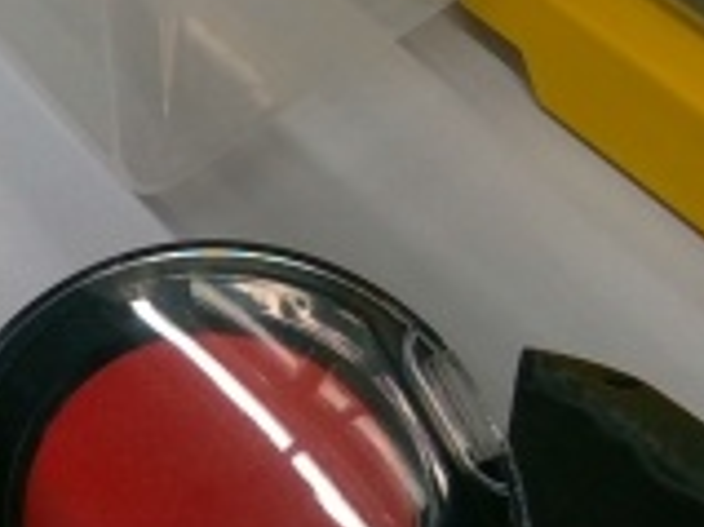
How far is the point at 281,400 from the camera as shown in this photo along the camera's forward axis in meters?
0.086

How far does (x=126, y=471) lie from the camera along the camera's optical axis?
3.15 inches

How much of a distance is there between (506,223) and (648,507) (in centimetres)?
11.9

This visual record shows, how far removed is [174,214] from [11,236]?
31mm

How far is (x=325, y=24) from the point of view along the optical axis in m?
0.172

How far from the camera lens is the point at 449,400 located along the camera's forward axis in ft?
0.289

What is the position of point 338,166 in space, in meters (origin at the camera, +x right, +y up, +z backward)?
(-0.003, 0.019, -0.194)

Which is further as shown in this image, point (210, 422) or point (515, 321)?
point (515, 321)

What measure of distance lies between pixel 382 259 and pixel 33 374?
109 mm

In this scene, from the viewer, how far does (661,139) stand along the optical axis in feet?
0.629

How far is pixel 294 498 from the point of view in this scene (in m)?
0.082

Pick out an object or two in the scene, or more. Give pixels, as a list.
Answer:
- clear drawer [161, 6]

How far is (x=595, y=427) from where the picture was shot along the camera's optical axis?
0.284 feet

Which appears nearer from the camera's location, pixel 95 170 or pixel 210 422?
pixel 210 422

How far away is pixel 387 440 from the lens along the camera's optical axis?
8.6 centimetres

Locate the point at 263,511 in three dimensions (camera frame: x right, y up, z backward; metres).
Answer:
(-0.007, -0.021, -0.081)

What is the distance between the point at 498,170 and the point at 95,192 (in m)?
0.078

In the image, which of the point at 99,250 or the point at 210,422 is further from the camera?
the point at 99,250
